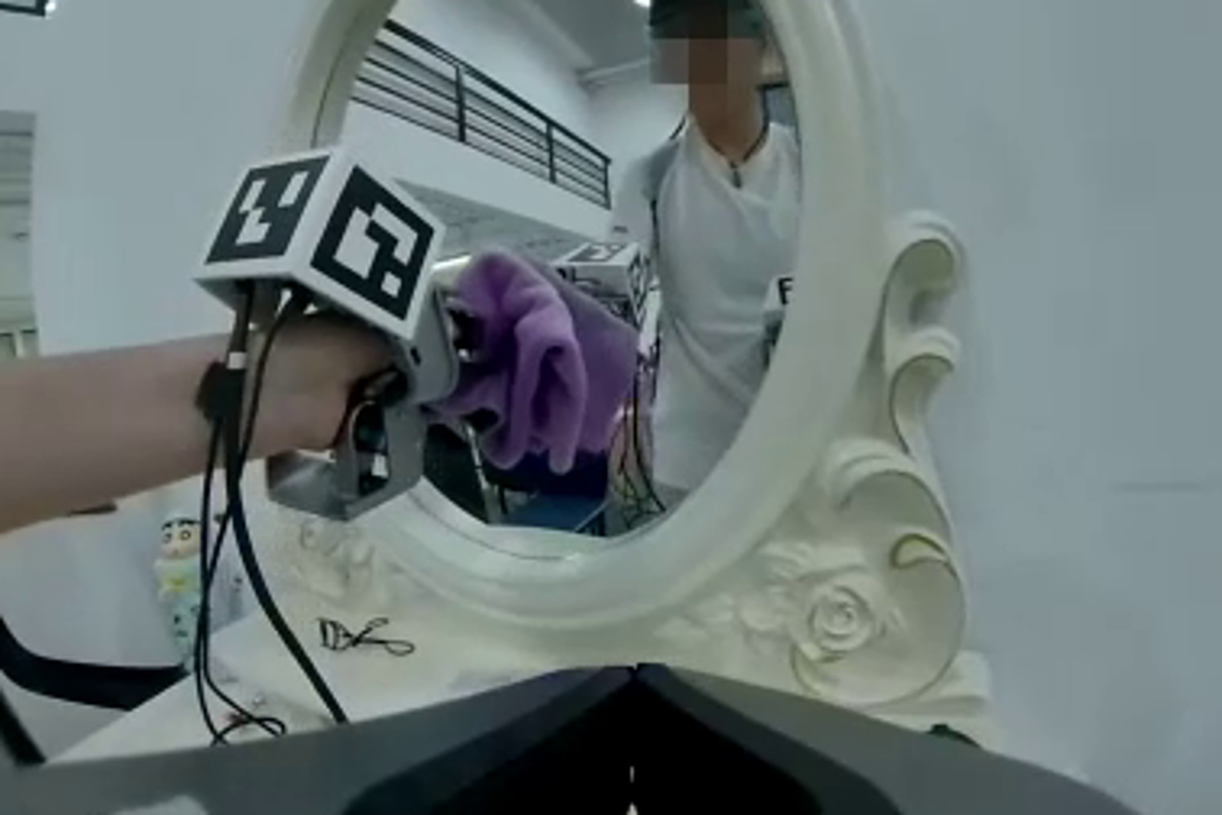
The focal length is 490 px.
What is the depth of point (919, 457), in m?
0.265
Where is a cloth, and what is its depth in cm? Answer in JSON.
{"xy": [551, 360], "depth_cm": 32.9}
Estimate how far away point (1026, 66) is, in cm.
19.3
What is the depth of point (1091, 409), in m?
0.228
